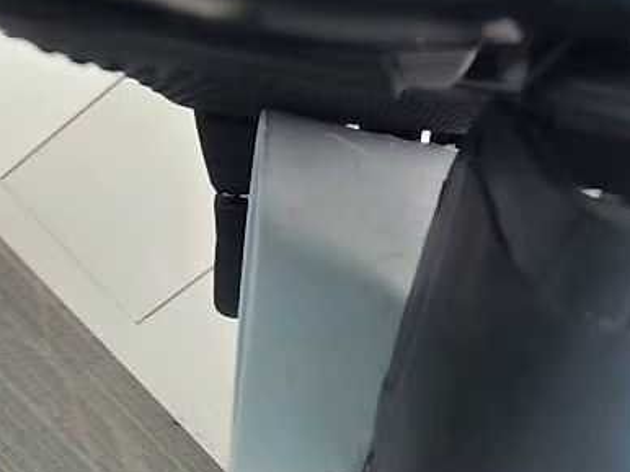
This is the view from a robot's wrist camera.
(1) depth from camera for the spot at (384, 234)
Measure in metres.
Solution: 0.089 m
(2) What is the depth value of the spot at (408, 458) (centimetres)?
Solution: 6.5 cm
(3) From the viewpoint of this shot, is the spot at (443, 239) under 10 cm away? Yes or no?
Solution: yes
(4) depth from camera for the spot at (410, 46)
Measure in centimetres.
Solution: 4.4 cm
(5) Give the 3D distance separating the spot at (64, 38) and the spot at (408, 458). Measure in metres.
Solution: 0.062 m
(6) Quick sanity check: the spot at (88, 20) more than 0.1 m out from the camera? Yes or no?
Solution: no
